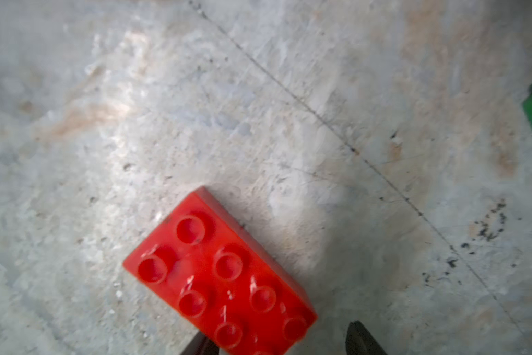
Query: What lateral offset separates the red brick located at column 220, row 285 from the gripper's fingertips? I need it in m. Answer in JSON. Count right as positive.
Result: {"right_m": -0.020}
